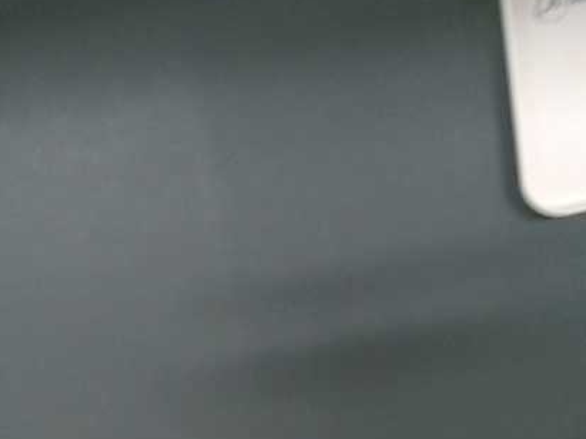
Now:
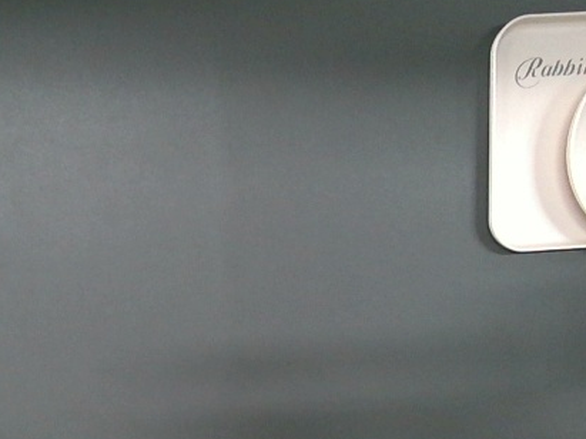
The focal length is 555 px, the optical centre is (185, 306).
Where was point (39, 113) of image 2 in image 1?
[11, 149]
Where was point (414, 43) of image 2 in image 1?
out of view
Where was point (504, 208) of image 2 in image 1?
[538, 167]
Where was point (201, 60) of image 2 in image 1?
[172, 61]
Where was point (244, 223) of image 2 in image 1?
[245, 229]
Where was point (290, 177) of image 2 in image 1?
[288, 172]
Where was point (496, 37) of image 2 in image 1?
out of view
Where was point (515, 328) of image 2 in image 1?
[567, 298]
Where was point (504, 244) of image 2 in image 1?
[542, 206]
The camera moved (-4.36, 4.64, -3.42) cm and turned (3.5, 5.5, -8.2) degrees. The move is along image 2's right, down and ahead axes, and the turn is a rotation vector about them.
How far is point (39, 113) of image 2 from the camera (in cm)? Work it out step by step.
Same point in image 1: (11, 149)
Lens distortion: small
With the camera's turn undone = (11, 149) rotated by (-3.5, -5.5, 8.2) degrees = (-23, 153)
Shift in x = -23 - 39 = -62 px
Pixels from centre = -23 - 185 = -208 px
Depth = (focal length * move right - pixels from centre * move ahead) / shift = (555 * (-4.36) - (-208) * (-3.42)) / (-62) = (-2419.8 - 711.36) / (-62) = -3131.16 / (-62) = 50.5 cm
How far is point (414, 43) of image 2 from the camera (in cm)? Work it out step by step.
Same point in image 1: out of view, so can't triangulate
Depth by eye: about 51.5 cm
